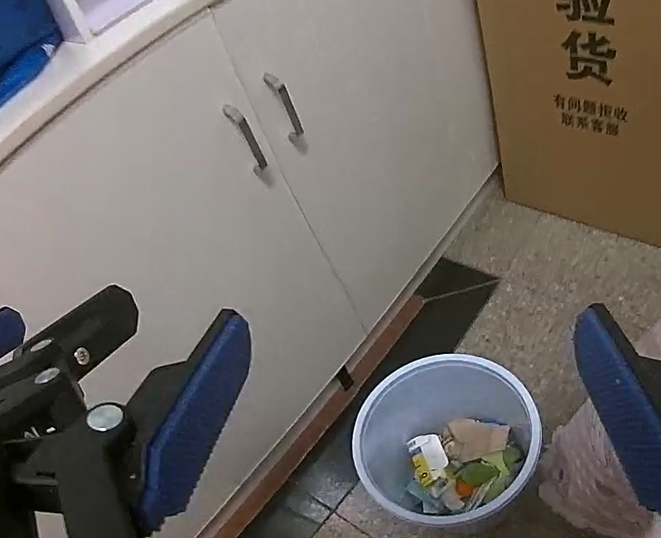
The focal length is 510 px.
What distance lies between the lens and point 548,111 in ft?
2.907

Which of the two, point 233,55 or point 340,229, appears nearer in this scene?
point 233,55

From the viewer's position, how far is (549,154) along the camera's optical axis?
3.169 ft

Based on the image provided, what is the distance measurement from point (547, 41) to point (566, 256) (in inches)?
18.44

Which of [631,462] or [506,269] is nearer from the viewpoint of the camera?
[631,462]

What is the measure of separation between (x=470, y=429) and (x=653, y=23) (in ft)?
2.341

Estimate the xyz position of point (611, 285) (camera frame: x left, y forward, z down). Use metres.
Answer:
(-0.566, 0.932, 0.051)

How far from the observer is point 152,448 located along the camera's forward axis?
0.076 meters

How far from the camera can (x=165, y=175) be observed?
0.555 meters

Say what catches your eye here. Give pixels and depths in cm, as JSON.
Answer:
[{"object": "tall cardboard box", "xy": [593, 25], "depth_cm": 68.3}]

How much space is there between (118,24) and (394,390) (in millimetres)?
602

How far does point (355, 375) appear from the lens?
1002 millimetres

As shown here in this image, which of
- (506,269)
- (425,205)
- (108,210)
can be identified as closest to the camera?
(108,210)

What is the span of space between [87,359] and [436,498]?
0.749 meters

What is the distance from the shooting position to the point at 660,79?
0.671m

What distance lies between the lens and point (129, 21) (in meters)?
0.511

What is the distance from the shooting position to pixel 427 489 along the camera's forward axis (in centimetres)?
76.0

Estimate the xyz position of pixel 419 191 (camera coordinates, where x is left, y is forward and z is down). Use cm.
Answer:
(-16.6, 94.0, -14.6)
